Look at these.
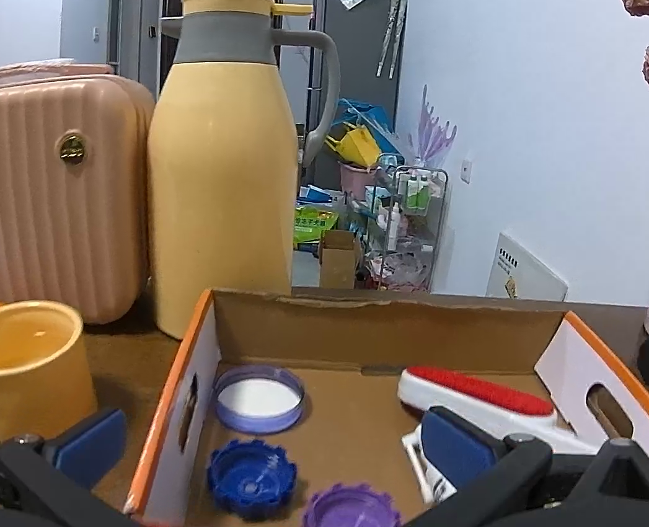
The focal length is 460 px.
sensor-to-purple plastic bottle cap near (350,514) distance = 239 mm.
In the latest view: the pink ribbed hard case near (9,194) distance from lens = 338 mm.
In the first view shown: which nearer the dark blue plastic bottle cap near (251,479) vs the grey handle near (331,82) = The dark blue plastic bottle cap.
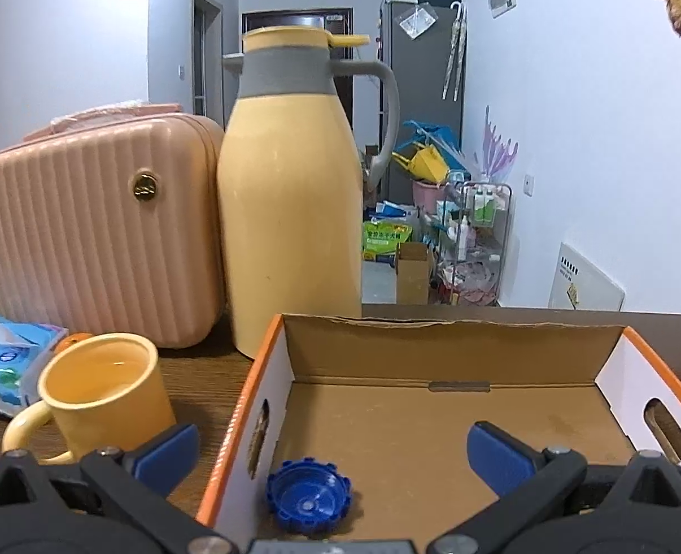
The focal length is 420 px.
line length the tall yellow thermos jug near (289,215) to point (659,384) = 351 mm.
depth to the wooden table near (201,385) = 376 mm.
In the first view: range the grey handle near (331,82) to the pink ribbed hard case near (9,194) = 307 mm.
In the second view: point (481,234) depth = 1955 mm.
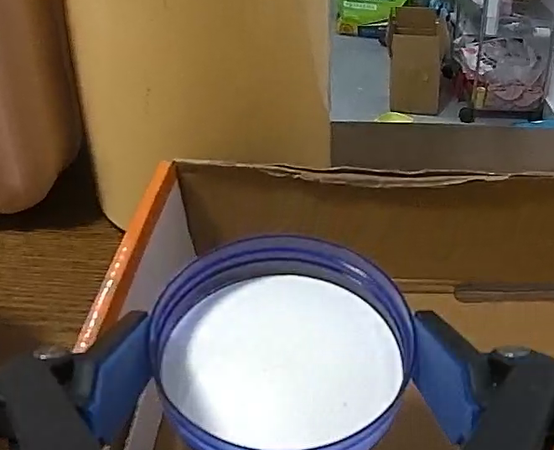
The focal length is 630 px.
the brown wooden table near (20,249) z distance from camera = 335 mm.
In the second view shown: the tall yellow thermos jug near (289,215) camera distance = 360 mm.
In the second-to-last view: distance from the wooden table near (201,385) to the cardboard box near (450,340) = 233 mm.
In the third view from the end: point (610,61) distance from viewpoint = 912 mm.
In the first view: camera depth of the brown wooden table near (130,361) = 376 mm.
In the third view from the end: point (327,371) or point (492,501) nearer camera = Point (492,501).
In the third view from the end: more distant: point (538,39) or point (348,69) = Point (348,69).
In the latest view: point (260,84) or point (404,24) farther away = Point (404,24).
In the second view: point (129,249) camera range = 363 mm.
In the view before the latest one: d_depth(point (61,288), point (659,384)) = 104 mm.
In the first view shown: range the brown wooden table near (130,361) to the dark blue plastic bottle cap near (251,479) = 182 mm.
